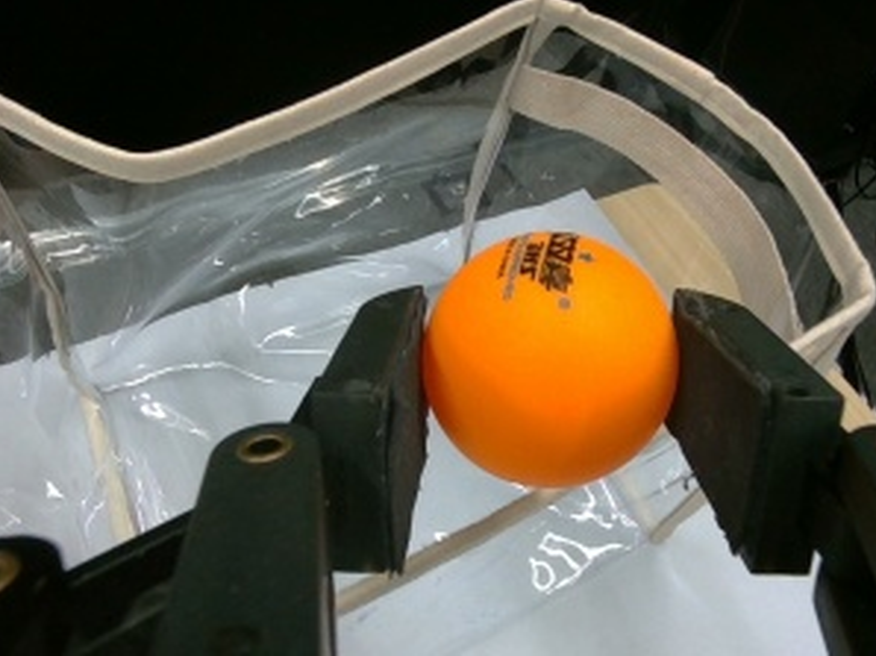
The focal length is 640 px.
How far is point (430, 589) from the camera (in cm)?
31.5
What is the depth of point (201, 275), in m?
0.303
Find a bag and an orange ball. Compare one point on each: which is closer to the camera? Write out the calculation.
Bag: at (121, 292), depth ≈ 29.8 cm
Orange ball: at (551, 348), depth ≈ 7.2 cm
Comparison: 7.2 < 29.8
Answer: orange ball
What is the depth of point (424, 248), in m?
0.432
